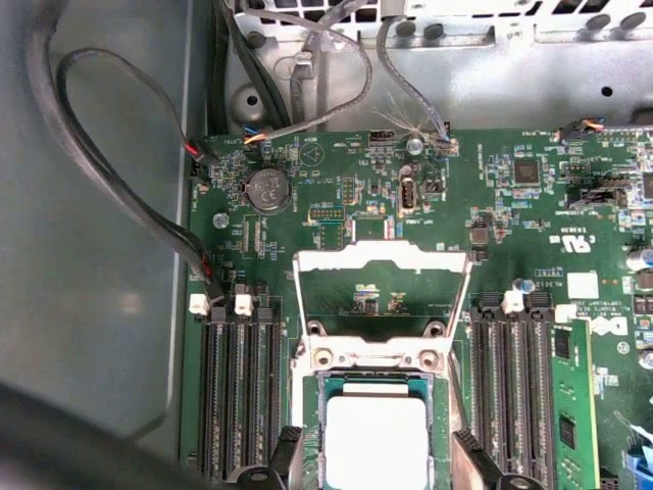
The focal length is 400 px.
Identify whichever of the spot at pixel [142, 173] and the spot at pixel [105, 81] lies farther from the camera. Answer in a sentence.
Comparing the spot at pixel [142, 173] with the spot at pixel [105, 81], the object at greater depth is the spot at pixel [142, 173].
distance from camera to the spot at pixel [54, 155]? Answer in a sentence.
In this image, the depth of the spot at pixel [54, 155] is roughly 112 mm.
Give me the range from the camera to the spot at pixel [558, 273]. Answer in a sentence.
In this image, the depth of the spot at pixel [558, 273] is roughly 182 mm.
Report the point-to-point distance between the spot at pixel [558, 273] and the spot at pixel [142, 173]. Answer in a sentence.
Taking depth into account, the spot at pixel [558, 273] and the spot at pixel [142, 173] are 185 mm apart.
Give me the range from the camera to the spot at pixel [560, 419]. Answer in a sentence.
In this image, the depth of the spot at pixel [560, 419] is roughly 163 mm.
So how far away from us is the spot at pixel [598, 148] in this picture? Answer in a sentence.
In camera coordinates, the spot at pixel [598, 148] has a depth of 187 mm.
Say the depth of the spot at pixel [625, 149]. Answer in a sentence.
The camera sees the spot at pixel [625, 149] at a depth of 186 mm.
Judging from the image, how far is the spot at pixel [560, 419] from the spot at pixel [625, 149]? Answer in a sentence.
Taking depth into account, the spot at pixel [560, 419] and the spot at pixel [625, 149] are 126 mm apart.
